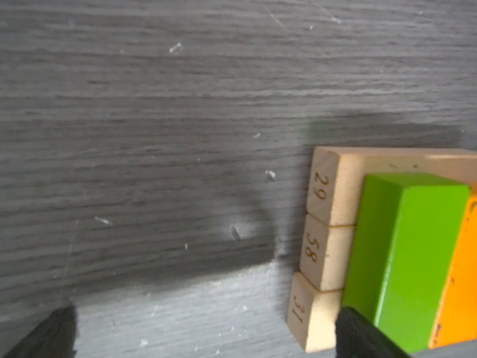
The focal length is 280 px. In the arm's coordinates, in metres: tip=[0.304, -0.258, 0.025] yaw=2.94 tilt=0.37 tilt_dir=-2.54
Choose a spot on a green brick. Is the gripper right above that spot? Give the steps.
Green brick: at (412, 211)
Going straight down, the gripper lands at: (188, 301)
Error right in the picture ≈ 0.065 m
Error up in the picture ≈ 0.038 m
Picture right, in the arm's axes = (cos(yaw), sin(yaw)) = (cos(2.94), sin(2.94)) = (-0.980, 0.200)
Picture up, in the arm's axes = (-sin(yaw), cos(yaw)) = (-0.200, -0.980)
Move = error right × picture right + error up × picture up = 0.065 × (-0.980, 0.200) + 0.038 × (-0.200, -0.980) = (-0.071, -0.024) m
Target = tip + move = (0.304, -0.258) + (-0.071, -0.024) = (0.233, -0.282) m
Distance to move = √((-0.071)² + (-0.024)²) = 0.075 m
Lined up (within 0.02 m)? 0.075 ≥ 0.02, so no
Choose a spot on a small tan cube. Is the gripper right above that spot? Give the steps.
Small tan cube: at (315, 306)
Going straight down, the gripper lands at: (188, 301)
Error right in the picture ≈ 0.046 m
Error up in the picture ≈ -0.002 m
Picture right, in the arm's axes = (cos(yaw), sin(yaw)) = (cos(2.94), sin(2.94)) = (-0.980, 0.200)
Picture up, in the arm's axes = (-sin(yaw), cos(yaw)) = (-0.200, -0.980)
Move = error right × picture right + error up × picture up = 0.046 × (-0.980, 0.200) + (-0.002) × (-0.200, -0.980) = (-0.045, 0.011) m
Target = tip + move = (0.304, -0.258) + (-0.045, 0.011) = (0.259, -0.247) m
Distance to move = √((-0.045)² + 0.011²) = 0.046 m
Lined up (within 0.02 m)? 0.046 ≥ 0.02, so no
